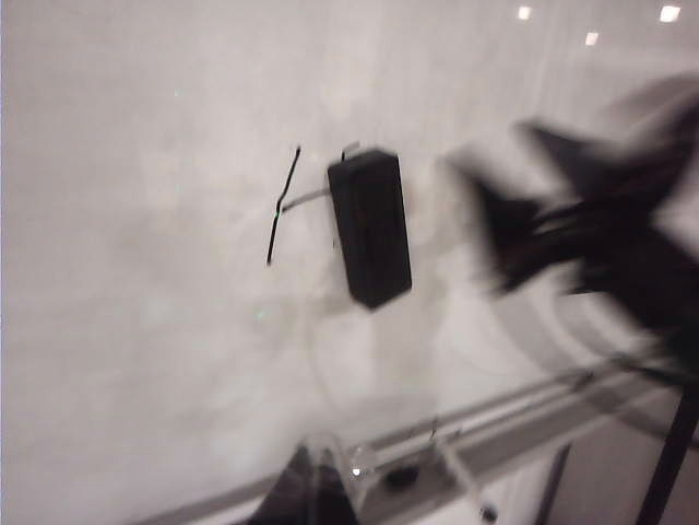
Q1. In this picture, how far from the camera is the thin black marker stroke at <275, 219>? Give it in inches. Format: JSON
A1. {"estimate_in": 14.2}

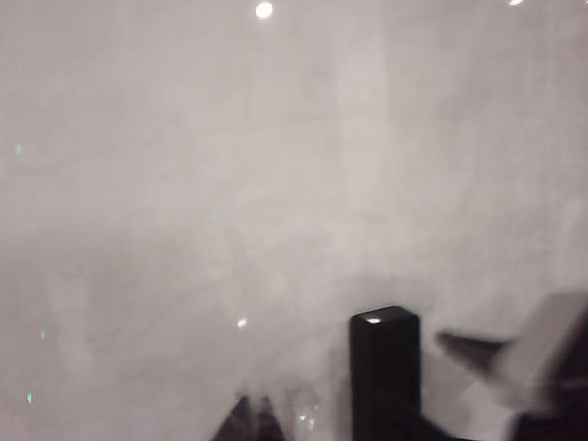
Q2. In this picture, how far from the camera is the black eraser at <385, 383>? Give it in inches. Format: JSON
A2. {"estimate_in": 13.5}

